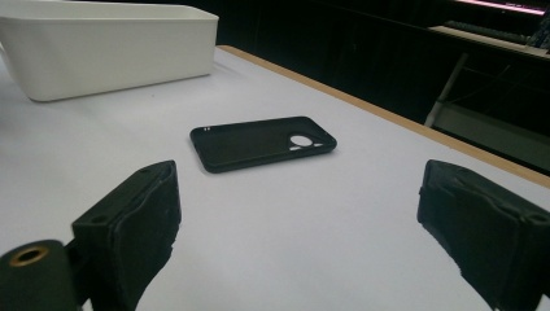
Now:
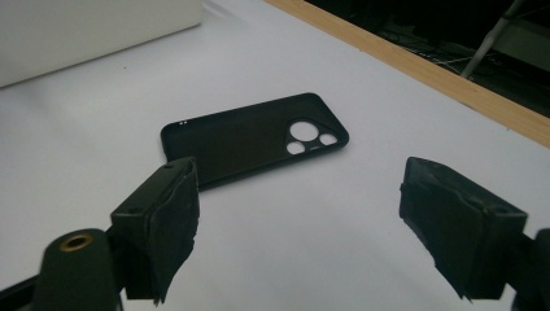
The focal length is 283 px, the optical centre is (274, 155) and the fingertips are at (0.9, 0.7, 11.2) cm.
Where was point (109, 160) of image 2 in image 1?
[147, 149]
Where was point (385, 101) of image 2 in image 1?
[360, 127]
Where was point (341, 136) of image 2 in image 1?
[330, 142]
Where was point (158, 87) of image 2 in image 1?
[182, 108]
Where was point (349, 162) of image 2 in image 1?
[337, 161]
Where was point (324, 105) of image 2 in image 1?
[315, 124]
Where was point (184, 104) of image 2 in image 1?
[205, 118]
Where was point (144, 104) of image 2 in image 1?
[172, 117]
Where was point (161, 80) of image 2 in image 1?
[183, 104]
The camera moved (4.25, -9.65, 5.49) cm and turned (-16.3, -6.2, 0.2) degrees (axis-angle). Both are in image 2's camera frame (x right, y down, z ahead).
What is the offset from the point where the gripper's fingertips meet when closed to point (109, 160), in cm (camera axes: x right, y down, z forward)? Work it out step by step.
Same point in image 1: (147, 149)
Lens distortion: small
With the camera's turn undone = (147, 149) rotated by (16.3, 6.2, -0.2) degrees = (177, 68)
Parallax in y = 68 - 160 = -92 px
Pixels from centre = 68 - 155 = -87 px
Depth = (focal length × move down - pixels from centre × move ahead) / parallax = (283 × (-9.65) - (-87) × 5.49) / (-92) = (-2730.95 - (-477.63)) / (-92) = -2253.32 / (-92) = 24.5 cm
Right of the camera = (x - centre x) × depth / focal length = (109 - 274) × 24.5 / 283 = -14.3 cm
Down from the camera = (y - centre y) × depth / focal length = (160 - 155) × 24.5 / 283 = 0.4 cm
Offset = (right, down, depth) - fingertips = (-14.3, 0.4, 24.5) - (0.9, 0.7, 11.2) = (-15.2, -0.3, 13.3) cm
If I closed now, would that point be between the fingertips? no
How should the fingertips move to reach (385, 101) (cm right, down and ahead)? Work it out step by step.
Same point in image 1: (360, 127)
Lens distortion: small
With the camera's turn undone = (360, 127) rotated by (16.3, 6.2, -0.2) degrees = (403, 37)
Parallax in y = 37 - 101 = -64 px
Pixels from centre = 37 - 155 = -118 px
Depth = (focal length × move down - pixels from centre × move ahead) / parallax = (283 × (-9.65) - (-118) × 5.49) / (-64) = (-2730.95 - (-647.82)) / (-64) = -2083.13 / (-64) = 32.5 cm
Right of the camera ≈ 12.9 cm
Down from the camera ≈ -6.2 cm
Offset = (right, down, depth) - fingertips = (12.9, -6.2, 32.5) - (0.9, 0.7, 11.2) = (12.0, -6.9, 21.3) cm
If I closed now, would that point be between the fingertips? no
